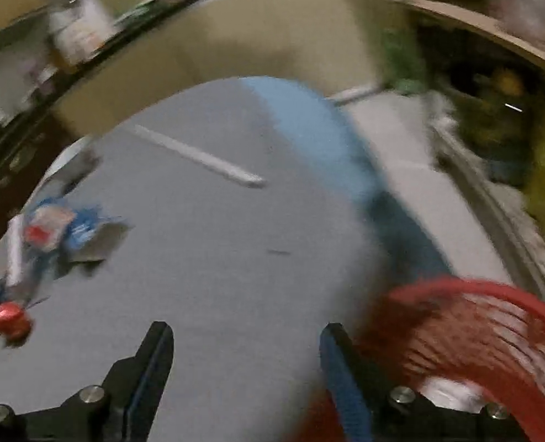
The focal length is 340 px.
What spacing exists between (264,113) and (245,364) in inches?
13.21

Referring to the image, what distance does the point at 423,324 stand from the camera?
26.2 centimetres

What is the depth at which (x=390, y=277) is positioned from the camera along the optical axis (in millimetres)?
250

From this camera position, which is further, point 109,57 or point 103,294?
point 109,57

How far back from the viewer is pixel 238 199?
33.9cm

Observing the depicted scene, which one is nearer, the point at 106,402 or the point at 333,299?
the point at 106,402

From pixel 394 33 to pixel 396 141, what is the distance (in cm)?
49.6

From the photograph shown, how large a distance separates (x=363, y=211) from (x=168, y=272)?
18.6 centimetres

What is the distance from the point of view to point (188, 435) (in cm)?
18.7

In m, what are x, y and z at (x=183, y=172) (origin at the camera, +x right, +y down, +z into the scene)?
(-0.116, -0.065, 0.433)

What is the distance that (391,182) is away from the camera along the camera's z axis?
112.4cm

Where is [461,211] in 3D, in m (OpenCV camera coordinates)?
(0.582, -0.034, 0.927)

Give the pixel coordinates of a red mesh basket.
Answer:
(513, 347)

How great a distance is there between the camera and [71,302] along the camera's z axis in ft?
1.145

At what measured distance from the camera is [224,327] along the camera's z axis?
0.239 metres

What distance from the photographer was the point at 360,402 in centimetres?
7.5

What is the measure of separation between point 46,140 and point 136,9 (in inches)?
46.04

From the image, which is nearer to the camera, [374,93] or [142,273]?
[142,273]
